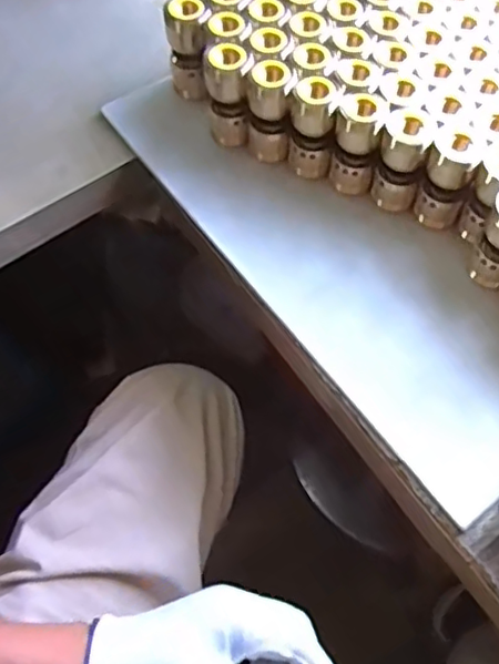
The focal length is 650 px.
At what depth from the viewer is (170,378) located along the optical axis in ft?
2.228

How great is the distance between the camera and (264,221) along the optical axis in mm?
579

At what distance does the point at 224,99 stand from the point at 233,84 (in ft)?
0.057

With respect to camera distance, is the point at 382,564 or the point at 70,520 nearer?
the point at 70,520

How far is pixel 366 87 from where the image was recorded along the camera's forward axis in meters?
0.536

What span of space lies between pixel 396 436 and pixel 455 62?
12.81 inches

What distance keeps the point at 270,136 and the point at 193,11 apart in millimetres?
129

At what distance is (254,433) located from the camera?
1.184 m

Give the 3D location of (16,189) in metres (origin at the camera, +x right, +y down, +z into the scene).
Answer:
(-0.205, -0.130, 0.601)

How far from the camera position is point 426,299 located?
53.2cm

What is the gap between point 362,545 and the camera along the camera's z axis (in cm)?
115.6

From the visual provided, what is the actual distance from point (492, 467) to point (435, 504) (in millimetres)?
52

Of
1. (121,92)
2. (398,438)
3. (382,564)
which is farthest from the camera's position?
(382,564)

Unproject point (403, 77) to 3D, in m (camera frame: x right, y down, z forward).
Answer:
(0.132, -0.219, 0.536)

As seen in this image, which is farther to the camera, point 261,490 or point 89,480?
point 261,490

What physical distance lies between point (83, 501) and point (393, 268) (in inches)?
13.07

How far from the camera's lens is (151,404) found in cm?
66.3

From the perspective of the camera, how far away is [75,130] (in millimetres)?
622

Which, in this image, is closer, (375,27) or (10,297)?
(375,27)

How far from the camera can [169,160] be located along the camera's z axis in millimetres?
603

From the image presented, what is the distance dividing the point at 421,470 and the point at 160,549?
0.800 ft

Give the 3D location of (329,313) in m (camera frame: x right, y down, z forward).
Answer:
(0.067, -0.016, 0.523)

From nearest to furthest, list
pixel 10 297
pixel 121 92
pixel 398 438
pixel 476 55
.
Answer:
pixel 398 438 < pixel 476 55 < pixel 121 92 < pixel 10 297
